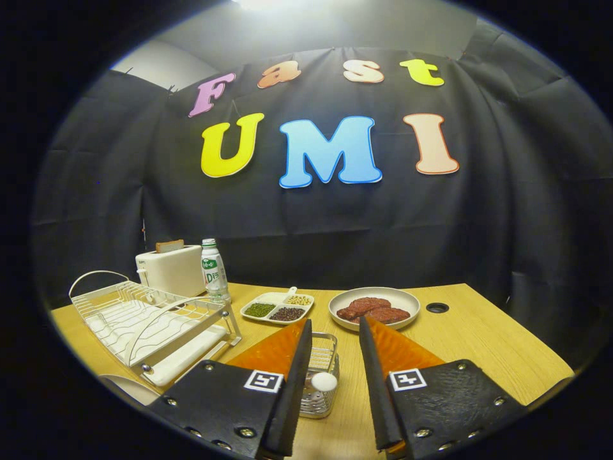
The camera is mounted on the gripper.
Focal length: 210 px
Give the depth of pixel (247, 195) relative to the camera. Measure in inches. 28.5
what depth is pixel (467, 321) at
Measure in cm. 27.3
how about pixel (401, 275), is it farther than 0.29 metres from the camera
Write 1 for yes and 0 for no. 1
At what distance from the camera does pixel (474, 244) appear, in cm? 53.4
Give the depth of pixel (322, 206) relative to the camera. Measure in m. 0.665
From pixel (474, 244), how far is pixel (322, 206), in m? 0.538
